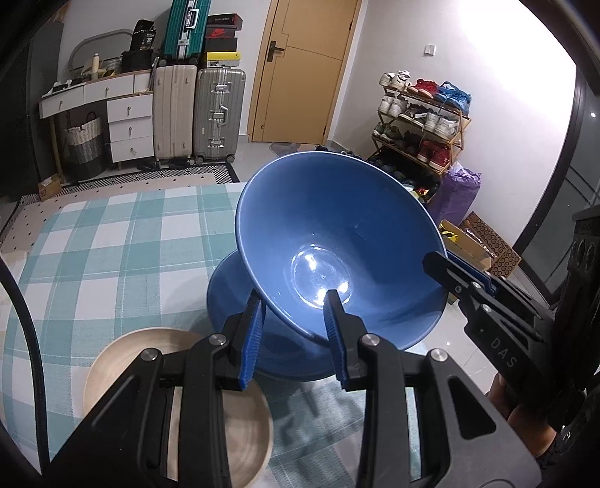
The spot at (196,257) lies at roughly 45 centimeters from the camera.
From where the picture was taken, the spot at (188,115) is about 163 centimeters away.
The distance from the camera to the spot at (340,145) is 302 centimeters.
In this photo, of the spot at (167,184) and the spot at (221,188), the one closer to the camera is the spot at (221,188).
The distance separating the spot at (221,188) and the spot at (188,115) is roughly 146 centimeters.
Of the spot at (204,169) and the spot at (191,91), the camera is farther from the spot at (204,169).
